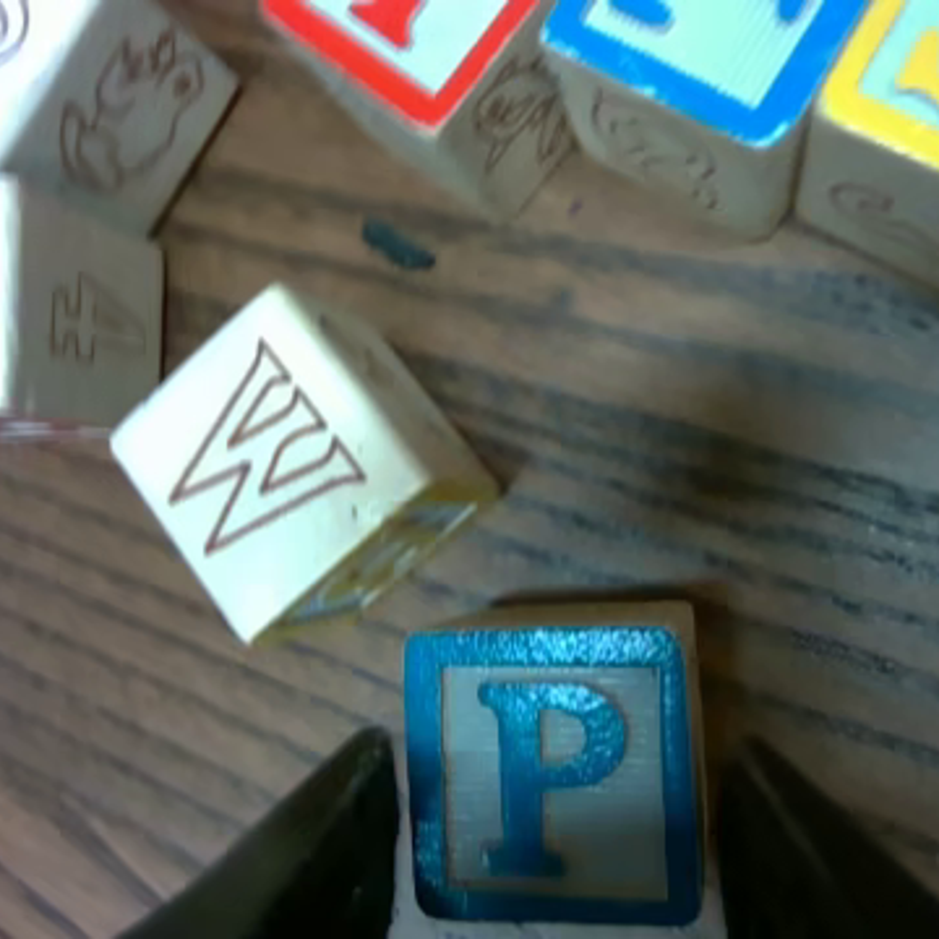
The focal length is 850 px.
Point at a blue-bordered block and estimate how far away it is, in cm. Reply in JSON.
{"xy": [551, 705], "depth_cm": 8.9}
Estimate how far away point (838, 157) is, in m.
0.091
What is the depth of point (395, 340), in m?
0.125
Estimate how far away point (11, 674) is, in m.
0.135
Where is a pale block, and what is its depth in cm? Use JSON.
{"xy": [303, 468], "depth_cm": 9.4}
